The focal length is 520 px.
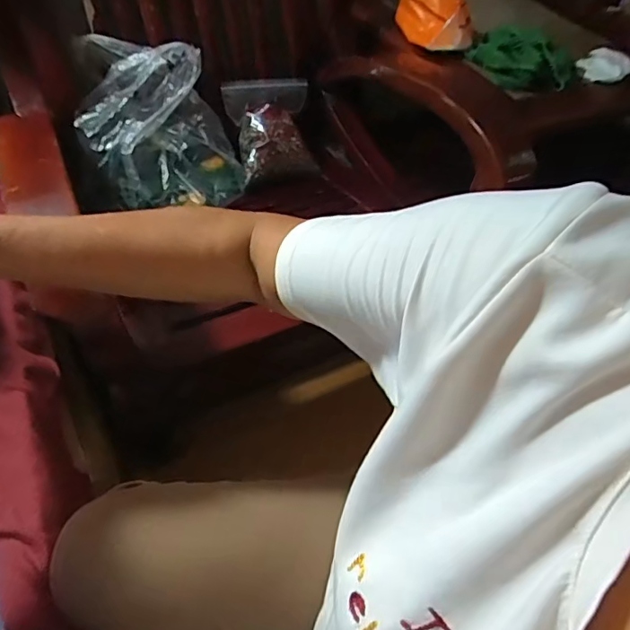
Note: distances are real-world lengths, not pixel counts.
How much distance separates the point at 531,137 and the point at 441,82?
0.569ft

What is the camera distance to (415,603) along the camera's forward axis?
0.263m

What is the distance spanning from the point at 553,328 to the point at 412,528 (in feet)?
0.433

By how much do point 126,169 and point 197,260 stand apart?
1.676ft

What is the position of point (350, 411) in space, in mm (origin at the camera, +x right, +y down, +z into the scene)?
(72, 197, 1054)

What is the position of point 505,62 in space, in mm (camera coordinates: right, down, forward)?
(305, -405, 827)

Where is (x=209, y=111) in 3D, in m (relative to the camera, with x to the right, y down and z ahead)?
(-0.193, -0.373, 0.946)

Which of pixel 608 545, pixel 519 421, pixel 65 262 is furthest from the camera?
pixel 65 262

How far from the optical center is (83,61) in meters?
0.846

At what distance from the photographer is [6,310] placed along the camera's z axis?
57.1 centimetres

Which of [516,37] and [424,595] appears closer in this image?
[424,595]

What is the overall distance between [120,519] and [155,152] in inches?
27.14

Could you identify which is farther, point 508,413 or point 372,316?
point 372,316

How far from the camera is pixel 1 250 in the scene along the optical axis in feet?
1.189

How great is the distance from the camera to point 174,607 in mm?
417

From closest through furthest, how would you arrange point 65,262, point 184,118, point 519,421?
point 519,421
point 65,262
point 184,118

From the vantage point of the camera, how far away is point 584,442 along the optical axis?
208mm

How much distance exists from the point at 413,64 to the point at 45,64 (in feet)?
1.956

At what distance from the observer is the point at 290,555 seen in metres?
0.446

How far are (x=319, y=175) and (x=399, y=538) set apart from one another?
32.60 inches

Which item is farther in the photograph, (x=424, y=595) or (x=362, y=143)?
(x=362, y=143)

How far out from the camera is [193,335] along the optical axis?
71.5 cm

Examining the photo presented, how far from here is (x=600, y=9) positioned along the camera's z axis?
3.565 ft
